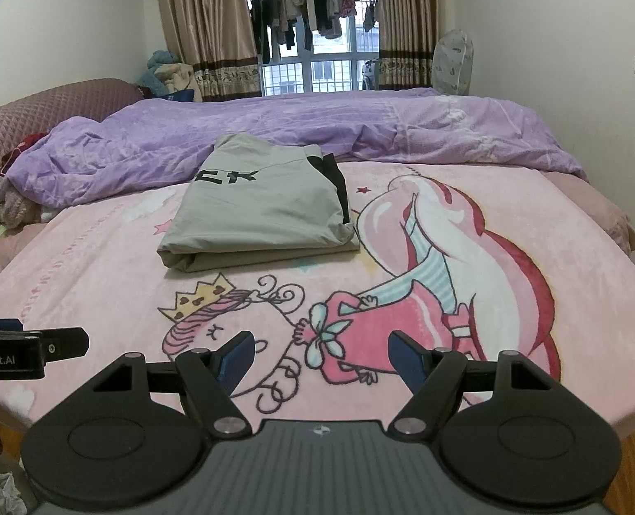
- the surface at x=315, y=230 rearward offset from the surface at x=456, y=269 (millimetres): 62
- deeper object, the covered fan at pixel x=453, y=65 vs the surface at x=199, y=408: covered fan at pixel x=453, y=65
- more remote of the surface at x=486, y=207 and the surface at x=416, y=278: surface at x=486, y=207
